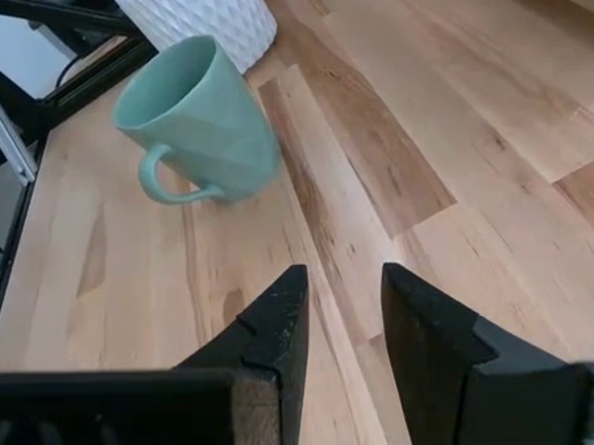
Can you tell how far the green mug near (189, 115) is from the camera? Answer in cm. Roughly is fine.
Approximately 26 cm.
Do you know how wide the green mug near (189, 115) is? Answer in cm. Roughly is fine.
Approximately 8 cm.
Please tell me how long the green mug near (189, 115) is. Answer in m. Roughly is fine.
Approximately 0.12 m.
